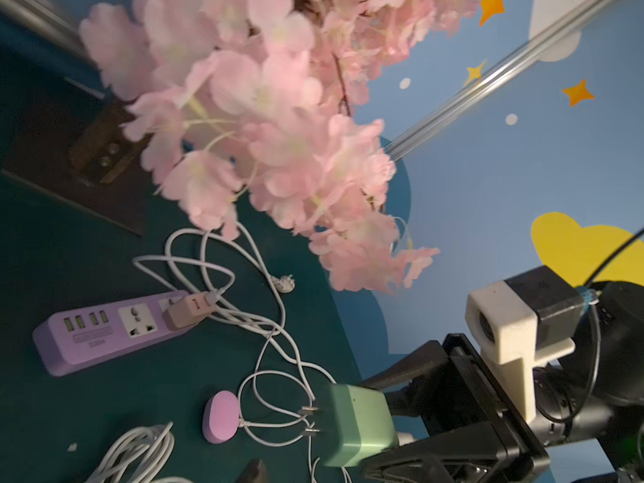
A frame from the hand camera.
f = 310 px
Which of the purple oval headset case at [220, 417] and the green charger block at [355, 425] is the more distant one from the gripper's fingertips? the purple oval headset case
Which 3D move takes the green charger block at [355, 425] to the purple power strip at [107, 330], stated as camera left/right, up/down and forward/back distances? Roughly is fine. 10 inches left, then 1 inch up, then 6 inches forward
